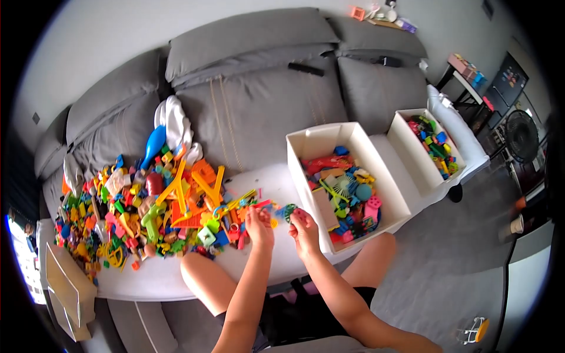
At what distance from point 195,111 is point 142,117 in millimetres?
249

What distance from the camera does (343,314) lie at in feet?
1.04

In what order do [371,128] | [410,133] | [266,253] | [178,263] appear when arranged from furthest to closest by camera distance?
[371,128], [410,133], [178,263], [266,253]

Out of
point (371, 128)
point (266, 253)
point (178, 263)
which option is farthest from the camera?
point (371, 128)

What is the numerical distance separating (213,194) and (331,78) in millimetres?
705

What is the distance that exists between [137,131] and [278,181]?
0.64 m

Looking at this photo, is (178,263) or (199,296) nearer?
(199,296)

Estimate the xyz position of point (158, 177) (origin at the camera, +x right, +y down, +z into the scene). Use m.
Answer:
(-0.441, -0.001, 0.537)

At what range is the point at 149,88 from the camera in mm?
531

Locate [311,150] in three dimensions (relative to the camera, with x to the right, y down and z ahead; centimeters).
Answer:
(11.5, -10.9, 70.2)

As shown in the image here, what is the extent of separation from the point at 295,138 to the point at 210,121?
32.6 centimetres

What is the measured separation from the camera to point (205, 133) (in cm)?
64.0

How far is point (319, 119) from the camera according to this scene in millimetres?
693

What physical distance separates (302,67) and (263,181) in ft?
1.67

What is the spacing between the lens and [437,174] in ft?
1.82

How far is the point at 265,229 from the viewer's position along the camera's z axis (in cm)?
44.2

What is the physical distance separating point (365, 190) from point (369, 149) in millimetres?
151

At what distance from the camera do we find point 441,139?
0.64 m

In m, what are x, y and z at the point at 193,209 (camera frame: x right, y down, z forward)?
(-0.322, 0.114, 0.591)

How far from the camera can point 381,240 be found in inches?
19.68

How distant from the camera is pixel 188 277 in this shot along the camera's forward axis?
0.47 metres

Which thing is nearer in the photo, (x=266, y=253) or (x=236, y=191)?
(x=266, y=253)

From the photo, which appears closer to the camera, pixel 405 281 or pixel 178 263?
pixel 178 263
